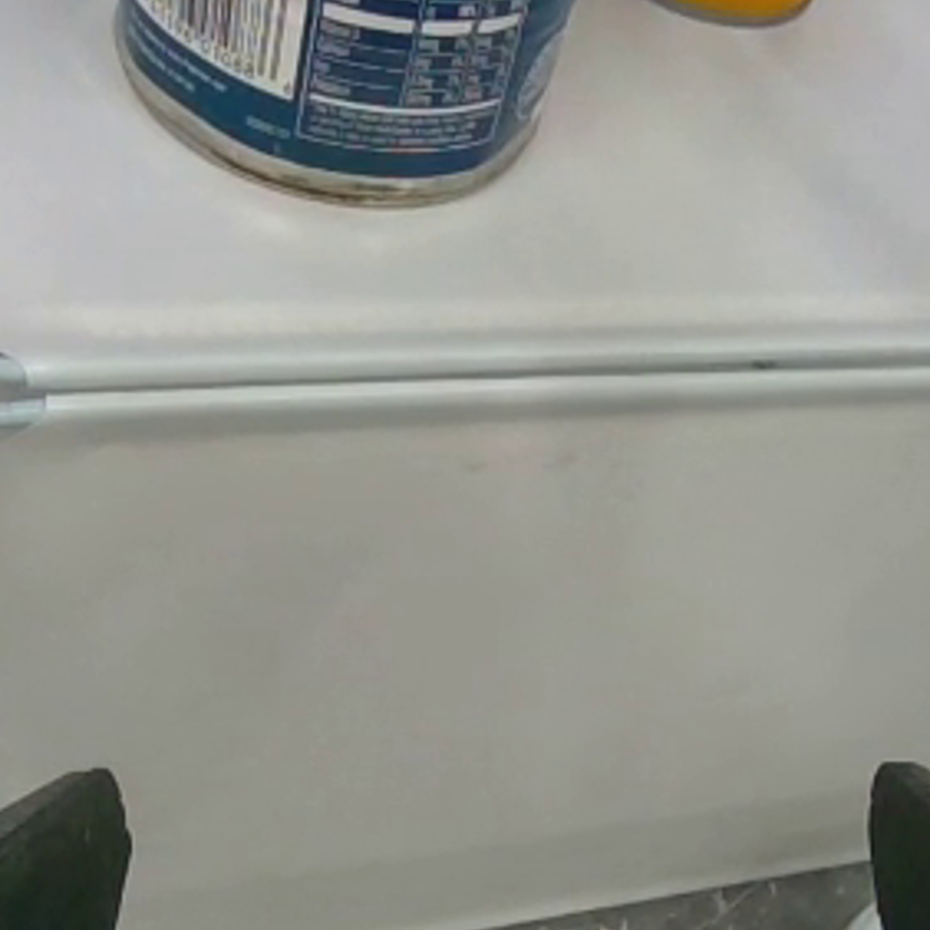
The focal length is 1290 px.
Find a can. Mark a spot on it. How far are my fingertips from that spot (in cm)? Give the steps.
Where the fingertips would meet: at (490, 794), depth ≈ 14.9 cm
Can: at (341, 4), depth ≈ 20.4 cm
Forward = object depth - fingertip depth = 20.4 - 14.9 = 5.5 cm
Right of the fingertips ≈ -2.5 cm
Down from the fingertips ≈ -11.9 cm
Total distance = √(forward² + right² + down²) = √(5.5² + (-2.5)² + (-11.9)²) = 13.3 cm
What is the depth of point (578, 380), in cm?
22.3
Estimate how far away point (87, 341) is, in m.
0.197
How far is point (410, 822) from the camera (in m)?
0.371
